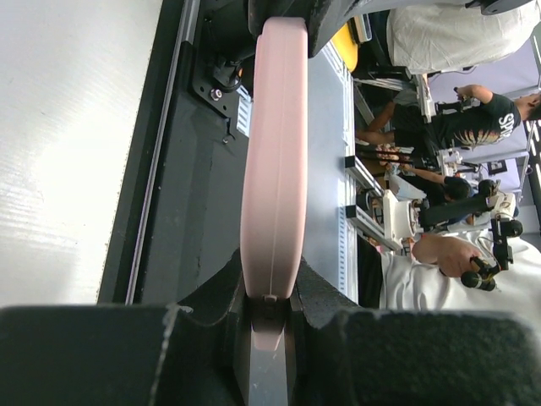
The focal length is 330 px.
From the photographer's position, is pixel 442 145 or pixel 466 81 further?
pixel 466 81

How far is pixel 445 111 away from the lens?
264.7 centimetres

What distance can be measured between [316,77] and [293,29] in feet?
2.177

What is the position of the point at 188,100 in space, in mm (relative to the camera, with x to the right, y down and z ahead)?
(-93, -119, 365)

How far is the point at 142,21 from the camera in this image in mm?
327

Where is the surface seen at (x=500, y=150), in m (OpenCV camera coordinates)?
(2.766, -0.703, 3.974)

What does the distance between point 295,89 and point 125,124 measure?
10.23 inches

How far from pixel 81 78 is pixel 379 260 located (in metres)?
1.024

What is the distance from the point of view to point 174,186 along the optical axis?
1.098ft

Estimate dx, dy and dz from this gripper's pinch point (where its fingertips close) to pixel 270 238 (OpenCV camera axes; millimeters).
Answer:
(1, -11, -81)

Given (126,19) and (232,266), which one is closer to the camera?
(232,266)

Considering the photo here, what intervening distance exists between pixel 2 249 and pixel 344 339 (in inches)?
9.81

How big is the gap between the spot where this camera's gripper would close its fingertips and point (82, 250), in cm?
17.7

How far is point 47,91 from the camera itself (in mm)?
243

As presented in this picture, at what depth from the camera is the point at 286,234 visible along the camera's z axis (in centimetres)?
6.9

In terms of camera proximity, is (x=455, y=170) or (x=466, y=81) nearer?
(x=466, y=81)

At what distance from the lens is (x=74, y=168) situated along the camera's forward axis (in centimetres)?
25.3

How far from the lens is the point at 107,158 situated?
278 millimetres

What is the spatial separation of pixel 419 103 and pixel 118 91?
2867 millimetres

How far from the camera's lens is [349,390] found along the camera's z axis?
3.5 cm

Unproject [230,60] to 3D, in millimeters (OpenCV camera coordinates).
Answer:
(-52, -183, 410)

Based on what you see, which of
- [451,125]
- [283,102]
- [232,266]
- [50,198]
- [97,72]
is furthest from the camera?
[451,125]

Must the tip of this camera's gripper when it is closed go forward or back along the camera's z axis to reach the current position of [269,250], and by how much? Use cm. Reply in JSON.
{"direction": "back", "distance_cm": 8.0}

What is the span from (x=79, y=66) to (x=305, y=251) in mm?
418

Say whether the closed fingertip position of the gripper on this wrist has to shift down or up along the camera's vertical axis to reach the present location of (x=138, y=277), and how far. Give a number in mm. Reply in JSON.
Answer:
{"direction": "down", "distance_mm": 44}

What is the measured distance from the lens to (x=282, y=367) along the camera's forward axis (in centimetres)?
46.5

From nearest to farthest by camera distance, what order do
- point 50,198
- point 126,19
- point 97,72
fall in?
point 50,198 < point 97,72 < point 126,19
